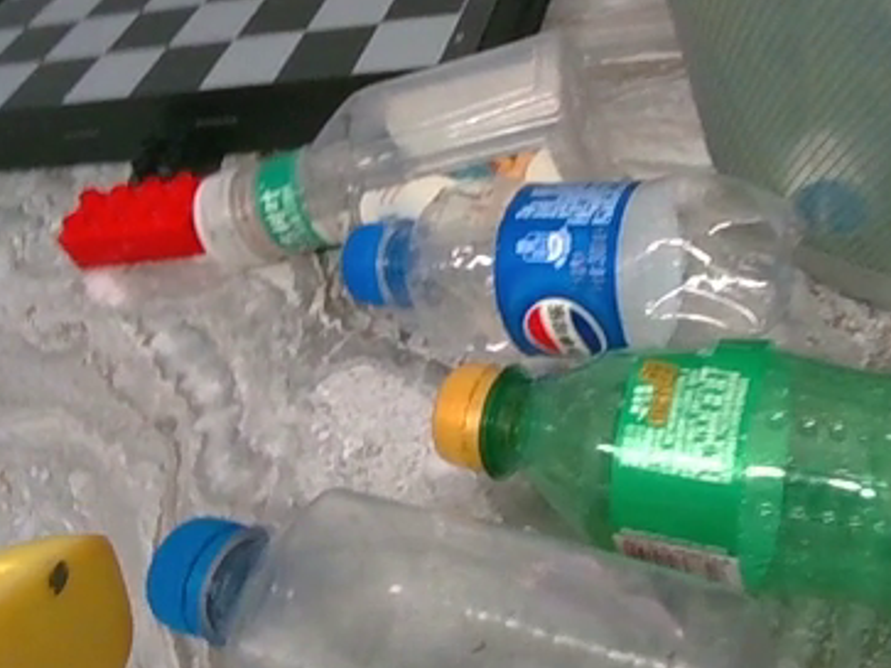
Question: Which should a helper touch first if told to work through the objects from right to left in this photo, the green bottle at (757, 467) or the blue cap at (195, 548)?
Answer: The green bottle.

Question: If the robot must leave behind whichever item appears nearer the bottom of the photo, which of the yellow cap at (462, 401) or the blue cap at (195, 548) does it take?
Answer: The yellow cap.

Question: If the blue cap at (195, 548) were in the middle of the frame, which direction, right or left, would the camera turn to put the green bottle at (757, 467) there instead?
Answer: Right.

